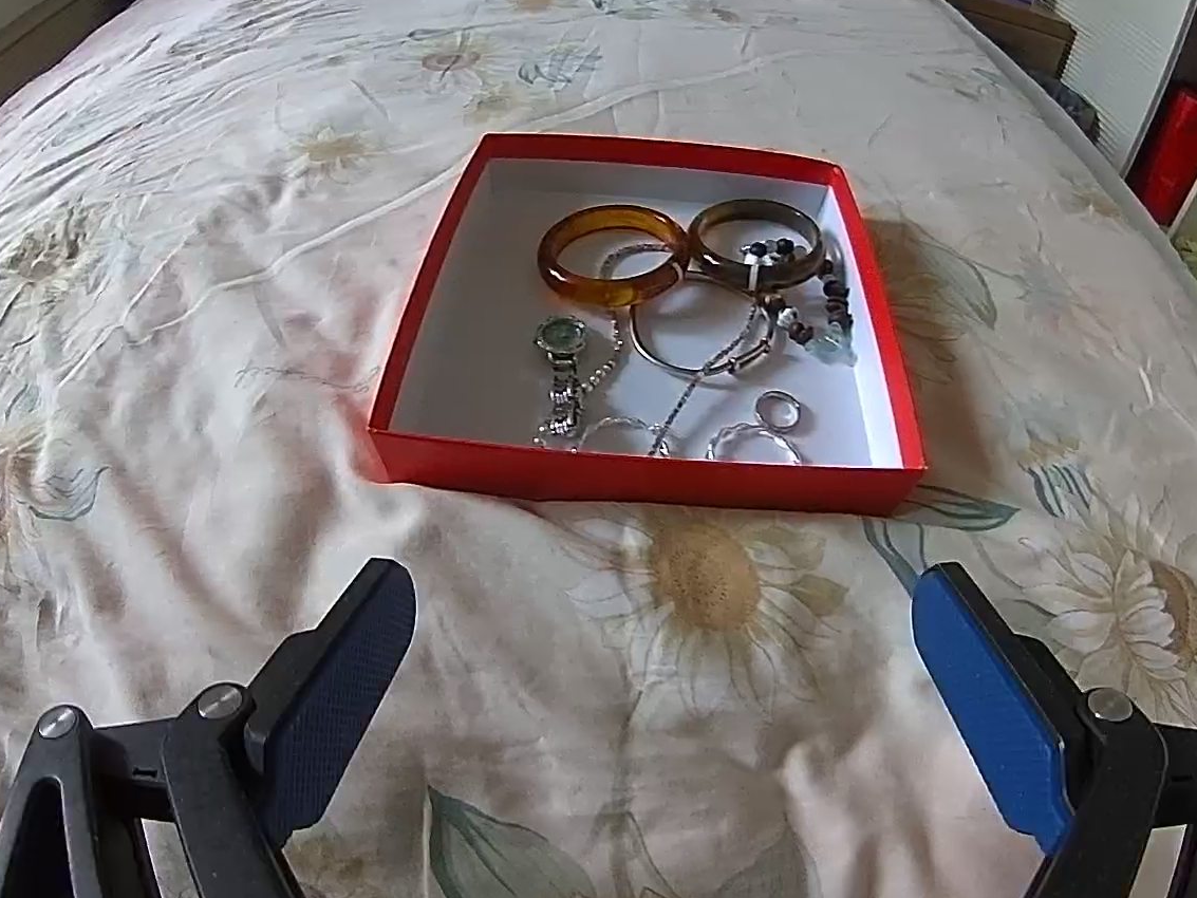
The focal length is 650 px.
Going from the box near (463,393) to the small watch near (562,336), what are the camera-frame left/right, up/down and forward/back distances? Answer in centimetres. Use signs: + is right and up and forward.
+4.0, +2.6, +2.2
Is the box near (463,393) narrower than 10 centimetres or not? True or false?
False
